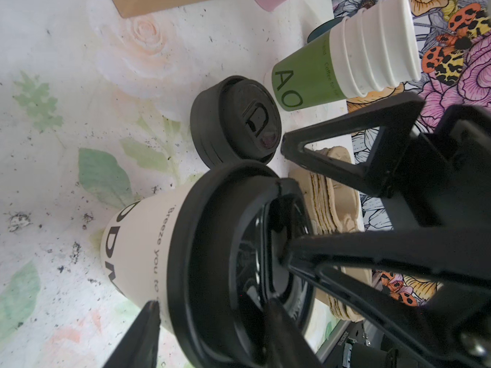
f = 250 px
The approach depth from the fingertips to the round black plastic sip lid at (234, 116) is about 152 millimeters.
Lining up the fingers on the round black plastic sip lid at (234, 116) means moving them 22 millimeters right and 34 millimeters up.
